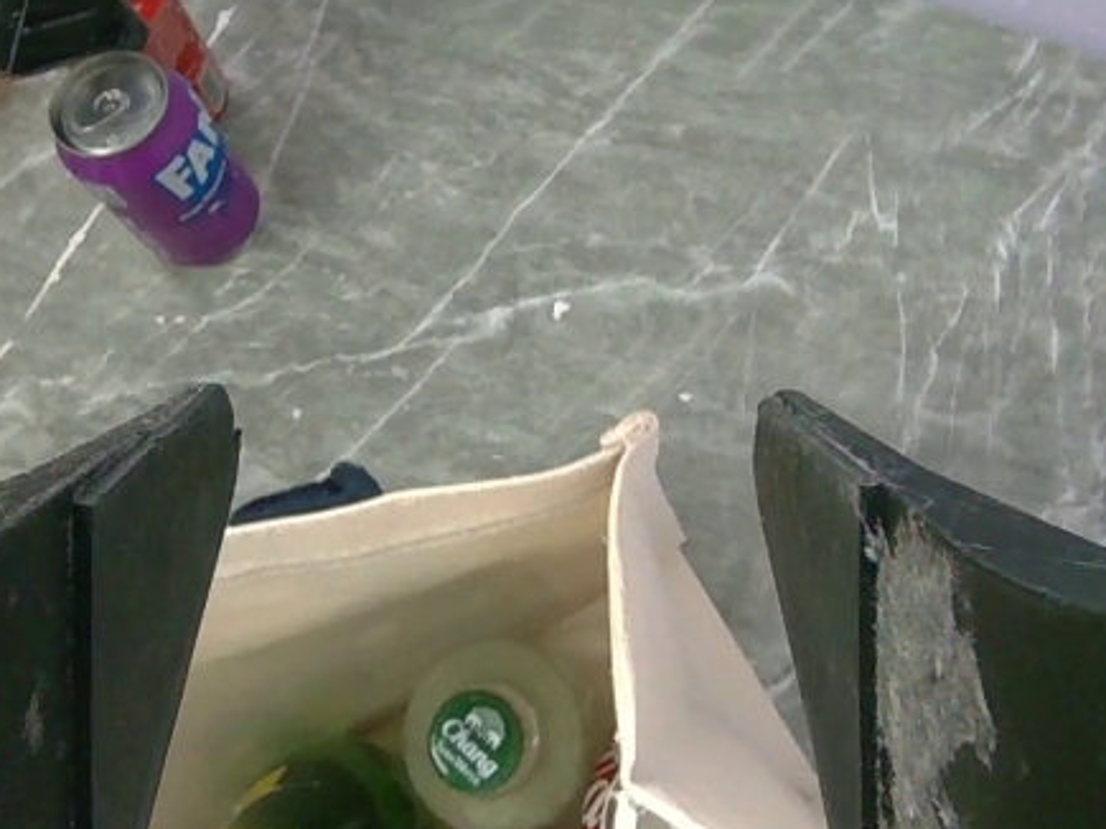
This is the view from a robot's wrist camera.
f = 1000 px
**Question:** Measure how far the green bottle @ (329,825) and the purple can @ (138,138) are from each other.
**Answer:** From the green bottle @ (329,825) to the purple can @ (138,138) it is 0.283 m.

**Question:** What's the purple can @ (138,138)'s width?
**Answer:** A grasp on the purple can @ (138,138) requires a jaw opening of about 0.063 m.

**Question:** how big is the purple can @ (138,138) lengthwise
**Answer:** Measured along its longest side, the purple can @ (138,138) is about 0.119 m.

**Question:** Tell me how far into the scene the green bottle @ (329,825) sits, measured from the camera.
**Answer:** From the lens, the green bottle @ (329,825) is about 0.316 m away.

